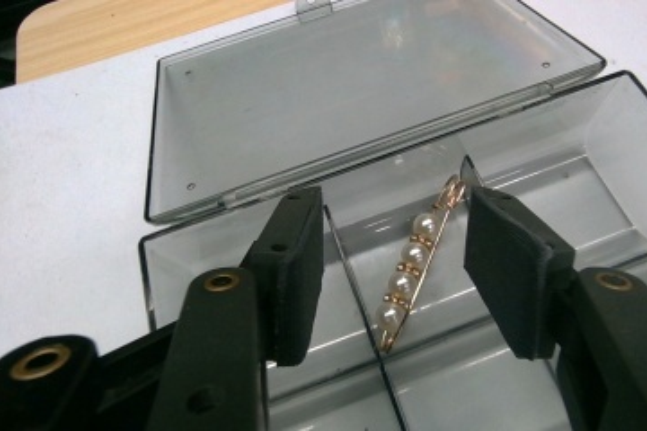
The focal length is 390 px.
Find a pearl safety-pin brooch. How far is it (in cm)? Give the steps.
Pixel: (405, 282)
Edge pixels: (383, 332), (453, 176)
Span in the image = √((453 - 383)² + (332 - 176)²) = 171 px
Physical span ≈ 7.0 cm
Distance = focal length × physical span / span in the image = 390 × 7.0 / 171 = 16.0 cm
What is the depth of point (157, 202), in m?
0.145
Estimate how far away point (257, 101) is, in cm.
18.9
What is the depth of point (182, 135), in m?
0.179
